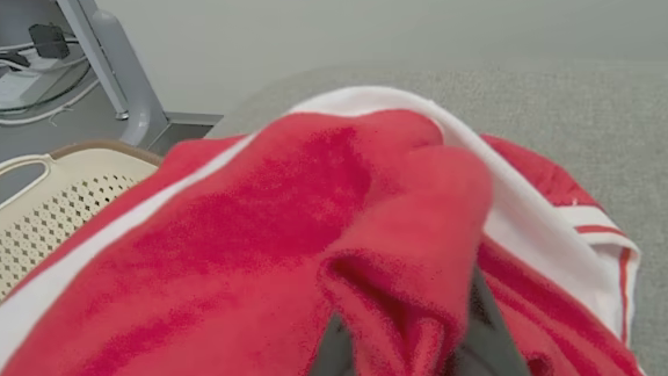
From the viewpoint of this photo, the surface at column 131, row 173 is 0.756 metres away.
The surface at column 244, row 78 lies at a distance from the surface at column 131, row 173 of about 0.201 metres.
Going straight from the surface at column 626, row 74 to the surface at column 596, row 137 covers 0.068 metres.
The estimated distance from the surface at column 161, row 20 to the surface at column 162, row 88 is 0.121 metres.
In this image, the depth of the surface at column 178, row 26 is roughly 0.810 metres.
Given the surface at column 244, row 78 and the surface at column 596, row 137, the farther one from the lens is the surface at column 244, row 78.
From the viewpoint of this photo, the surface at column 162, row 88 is 0.904 metres away.
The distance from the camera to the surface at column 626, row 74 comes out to 0.295 metres.
